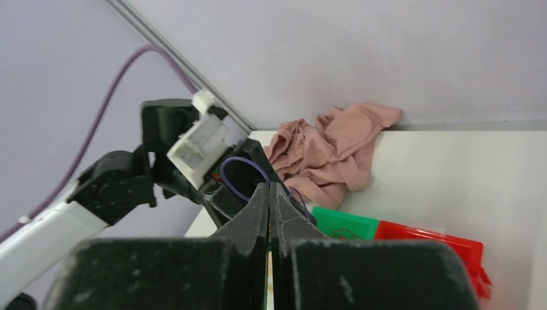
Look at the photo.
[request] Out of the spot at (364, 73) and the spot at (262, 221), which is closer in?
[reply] the spot at (262, 221)
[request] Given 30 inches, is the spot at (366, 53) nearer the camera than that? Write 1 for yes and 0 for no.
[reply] 1
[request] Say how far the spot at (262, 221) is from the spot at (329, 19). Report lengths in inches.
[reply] ~18.0 inches
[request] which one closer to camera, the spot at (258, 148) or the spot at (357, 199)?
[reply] the spot at (258, 148)
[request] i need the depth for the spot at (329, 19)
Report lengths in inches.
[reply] ~18.1 inches
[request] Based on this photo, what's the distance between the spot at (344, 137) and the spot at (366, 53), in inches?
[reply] ~6.9 inches
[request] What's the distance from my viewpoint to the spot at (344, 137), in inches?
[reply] ~23.2 inches
